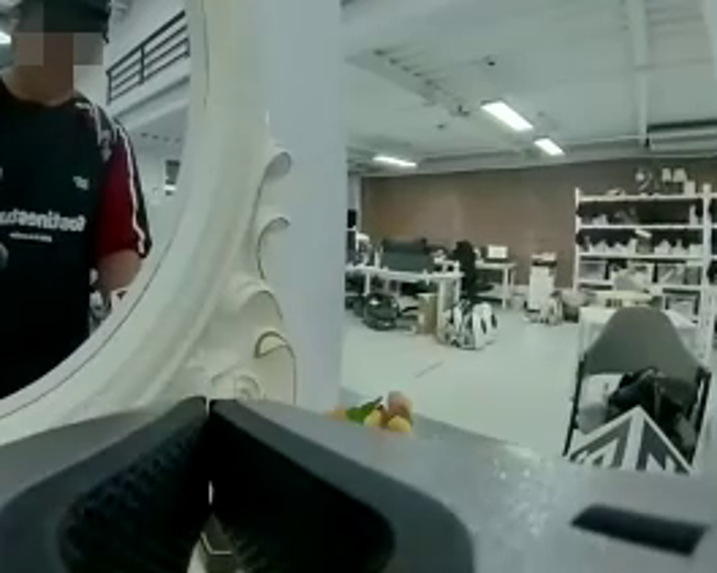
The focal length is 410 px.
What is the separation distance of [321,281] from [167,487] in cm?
42.2

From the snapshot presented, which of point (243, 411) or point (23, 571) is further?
point (243, 411)

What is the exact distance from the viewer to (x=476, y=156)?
20.169 ft

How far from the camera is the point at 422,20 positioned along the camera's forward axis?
7.952 feet

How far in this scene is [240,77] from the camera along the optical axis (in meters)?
0.321

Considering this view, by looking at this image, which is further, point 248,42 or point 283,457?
point 248,42

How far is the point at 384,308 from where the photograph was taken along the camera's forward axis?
18.615ft

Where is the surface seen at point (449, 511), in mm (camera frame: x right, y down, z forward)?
(17, 37, 70)

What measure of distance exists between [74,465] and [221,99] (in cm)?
32.6

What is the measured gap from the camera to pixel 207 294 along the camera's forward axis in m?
0.311

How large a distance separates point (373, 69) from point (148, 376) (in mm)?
3480

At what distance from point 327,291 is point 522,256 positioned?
629.5 cm

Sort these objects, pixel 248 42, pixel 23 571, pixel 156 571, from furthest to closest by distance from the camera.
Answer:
pixel 248 42 > pixel 156 571 > pixel 23 571

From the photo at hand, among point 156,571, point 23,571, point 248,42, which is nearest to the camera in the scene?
point 23,571

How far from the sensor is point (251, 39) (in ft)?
1.064

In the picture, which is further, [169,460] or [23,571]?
[169,460]

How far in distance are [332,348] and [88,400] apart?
0.341 metres

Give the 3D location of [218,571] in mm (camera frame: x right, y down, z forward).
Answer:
(-83, 211, 267)

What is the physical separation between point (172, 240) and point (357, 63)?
3.248 m

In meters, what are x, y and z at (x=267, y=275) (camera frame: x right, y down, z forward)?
(-0.082, -0.009, 0.377)

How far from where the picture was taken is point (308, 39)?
0.432 m

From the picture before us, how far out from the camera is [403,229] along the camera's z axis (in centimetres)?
617.4

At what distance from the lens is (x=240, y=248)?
0.335 metres
